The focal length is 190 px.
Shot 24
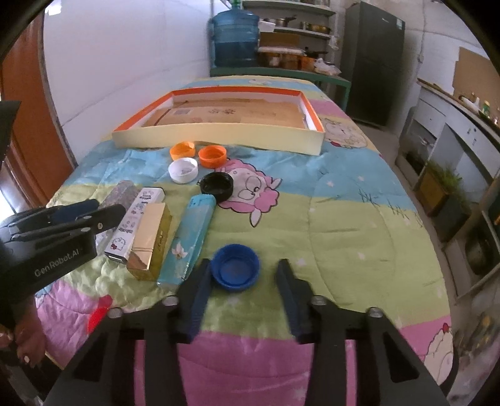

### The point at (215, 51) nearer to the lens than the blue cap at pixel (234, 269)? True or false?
False.

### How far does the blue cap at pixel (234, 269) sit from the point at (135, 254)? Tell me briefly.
I'd say 69 mm.

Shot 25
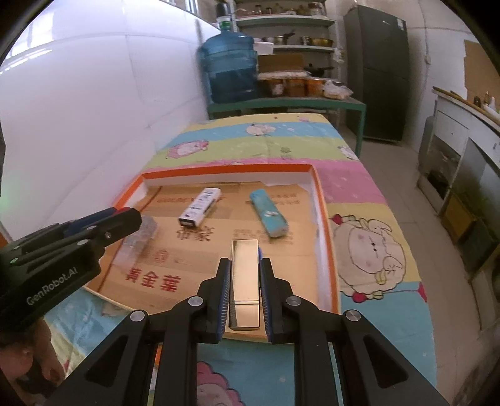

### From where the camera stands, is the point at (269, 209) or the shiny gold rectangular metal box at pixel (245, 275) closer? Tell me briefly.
Should be the shiny gold rectangular metal box at pixel (245, 275).

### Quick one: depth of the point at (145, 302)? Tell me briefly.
Looks like 167 mm.

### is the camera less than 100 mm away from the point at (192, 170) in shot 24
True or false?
False.

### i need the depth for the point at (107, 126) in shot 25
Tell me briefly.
Around 306 mm.

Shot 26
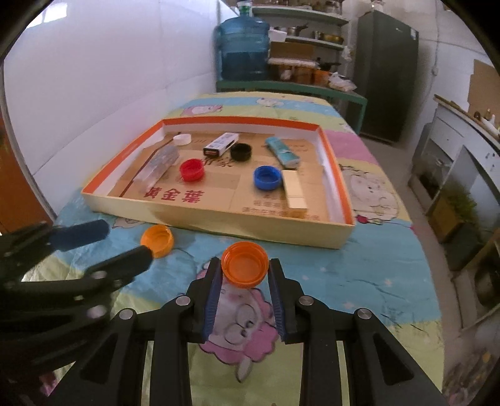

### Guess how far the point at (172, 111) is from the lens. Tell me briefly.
Somewhere near 508 mm.

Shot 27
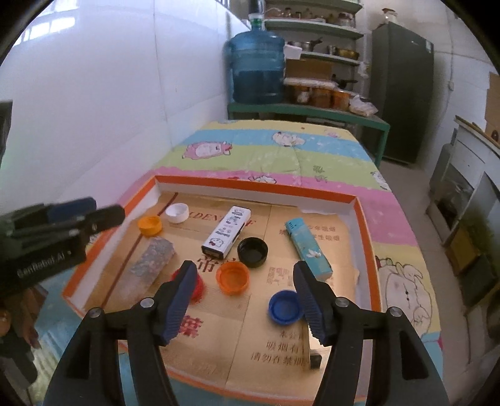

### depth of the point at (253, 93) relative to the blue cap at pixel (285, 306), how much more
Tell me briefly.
Just about 653 mm.

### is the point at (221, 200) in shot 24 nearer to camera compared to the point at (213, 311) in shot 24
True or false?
False.

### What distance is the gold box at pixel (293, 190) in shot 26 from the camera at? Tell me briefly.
It's about 186 mm away.

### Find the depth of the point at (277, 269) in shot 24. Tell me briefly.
Somewhere near 115 mm.

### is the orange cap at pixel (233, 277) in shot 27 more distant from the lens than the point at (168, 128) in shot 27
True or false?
False.

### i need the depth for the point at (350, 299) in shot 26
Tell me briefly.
About 127 mm from the camera.

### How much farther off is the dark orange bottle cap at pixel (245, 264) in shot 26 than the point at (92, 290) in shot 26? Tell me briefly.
Around 55 mm, I think.

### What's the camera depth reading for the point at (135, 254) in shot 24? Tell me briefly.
It's 114 mm away.

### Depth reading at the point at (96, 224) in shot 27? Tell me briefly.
Around 110 mm.

